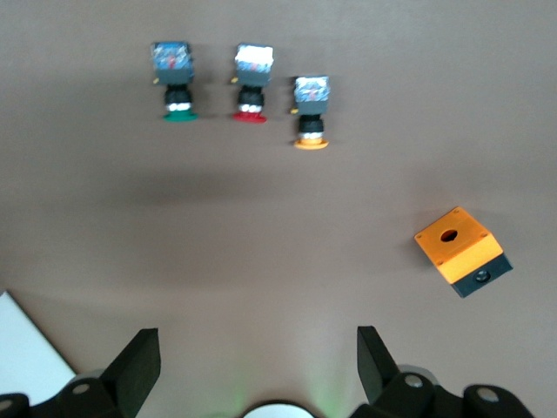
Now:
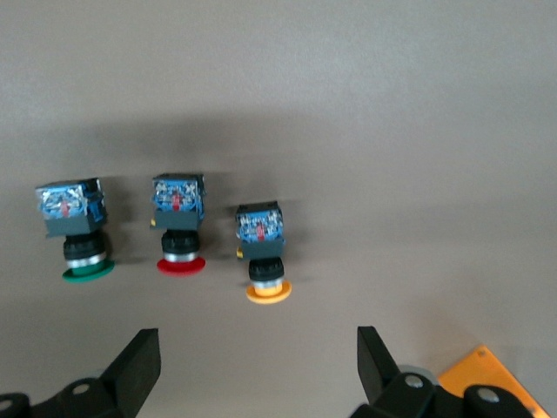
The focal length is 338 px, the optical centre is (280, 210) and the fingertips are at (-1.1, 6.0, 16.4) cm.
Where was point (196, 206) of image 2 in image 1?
[266, 70]
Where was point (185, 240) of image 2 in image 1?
[255, 96]
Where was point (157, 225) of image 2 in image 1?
[237, 81]
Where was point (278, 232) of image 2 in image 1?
[325, 94]
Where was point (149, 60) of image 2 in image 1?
out of view
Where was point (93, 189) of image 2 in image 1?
[189, 51]
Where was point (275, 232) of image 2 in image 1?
[323, 95]
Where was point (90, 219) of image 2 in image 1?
[188, 72]
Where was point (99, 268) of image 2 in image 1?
[188, 114]
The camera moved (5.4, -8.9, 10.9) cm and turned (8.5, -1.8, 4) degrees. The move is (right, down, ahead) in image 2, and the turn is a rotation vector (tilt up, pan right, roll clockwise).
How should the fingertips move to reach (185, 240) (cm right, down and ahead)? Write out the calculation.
Match in image 1: (255, 96)
Lens distortion: small
With the camera's turn undone = (255, 96) rotated by (-8.5, 1.8, -4) degrees = (261, 151)
Parallax in y = 151 − 240 = -89 px
Pixels from centre = 151 − 210 = -59 px
Depth = (focal length × move down − pixels from centre × move ahead) ÷ parallax = (338 × (-8.9) − (-59) × 10.9) ÷ (-89) = (-3008.2 − (-643.1)) ÷ (-89) = -2365.1 ÷ (-89) = 26.6 cm
Right of the camera = (x − centre x) × depth ÷ focal length = (185 − 280) × 26.6 ÷ 338 = -7.5 cm
Down from the camera = (y − centre y) × depth ÷ focal length = (240 − 210) × 26.6 ÷ 338 = 2.4 cm
Offset = (right, down, depth) − fingertips = (-7.5, 2.4, 26.6) − (-1.1, 6.0, 16.4) = (-6.4, -3.6, 10.2) cm
Would the fingertips close on that exact spot? no
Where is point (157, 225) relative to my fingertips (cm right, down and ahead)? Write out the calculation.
Match in image 1: (237, 81)
Lens distortion: small
With the camera's turn undone = (237, 81) rotated by (-8.5, 1.8, -4) degrees = (243, 139)
Parallax in x = 243 − 157 = 86 px
Pixels from centre = 243 − 280 = -37 px
Depth = (focal length × move right − pixels from centre × move ahead) ÷ parallax = (338 × 5.4 − (-37) × 10.9) ÷ 86 = (1825.2 − (-403.3)) ÷ 86 = 2228.5 ÷ 86 = 25.9 cm
Right of the camera = (x − centre x) × depth ÷ focal length = (157 − 280) × 25.9 ÷ 338 = -9.4 cm
Down from the camera = (y − centre y) × depth ÷ focal length = (225 − 210) × 25.9 ÷ 338 = 1.1 cm
Offset = (right, down, depth) − fingertips = (-9.4, 1.1, 25.9) − (-1.1, 6.0, 16.4) = (-8.3, -4.9, 9.5) cm
Would the fingertips close on that exact spot? no
